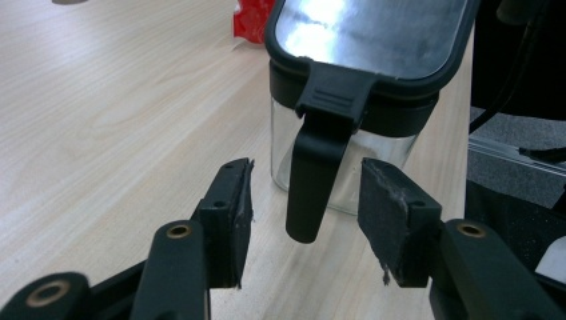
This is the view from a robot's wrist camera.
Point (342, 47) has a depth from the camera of 4 inches.
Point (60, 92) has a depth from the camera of 10 inches.
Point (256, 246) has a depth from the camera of 6 inches.
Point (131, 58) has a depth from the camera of 12 inches.
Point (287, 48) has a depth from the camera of 5 inches.
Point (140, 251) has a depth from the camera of 6 inches.
